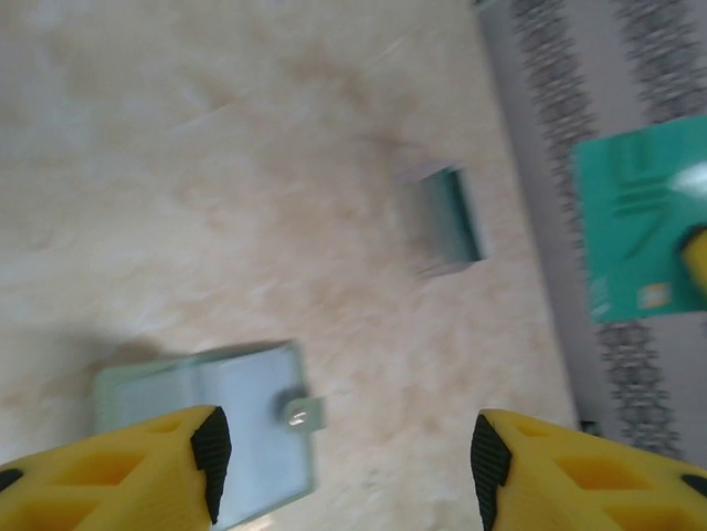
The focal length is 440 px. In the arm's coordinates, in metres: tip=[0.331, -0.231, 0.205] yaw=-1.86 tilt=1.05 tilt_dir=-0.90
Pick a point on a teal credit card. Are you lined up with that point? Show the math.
Teal credit card: at (642, 179)
Where the gripper would land if lowered vertically: (88, 419)
Gap right in the image ~ 0.129 m
Gap up in the image ~ 0.097 m
Image right, in the arm's axes = (cos(yaw), sin(yaw)) = (cos(-1.86), sin(-1.86)) = (-0.285, -0.958)
Image up, in the arm's axes = (-sin(yaw), cos(yaw)) = (0.958, -0.285)
Move = gap right * image right + gap up * image up = 0.129 * (-0.285, -0.958) + 0.097 * (0.958, -0.285) = (0.056, -0.151) m
New position = tip + move = (0.331, -0.231) + (0.056, -0.151) = (0.387, -0.382) m
Length of the move = sqrt(0.056**2 + (-0.151)**2) = 0.161 m
Lined up (within 0.02 m)? 0.161 >= 0.02, so no
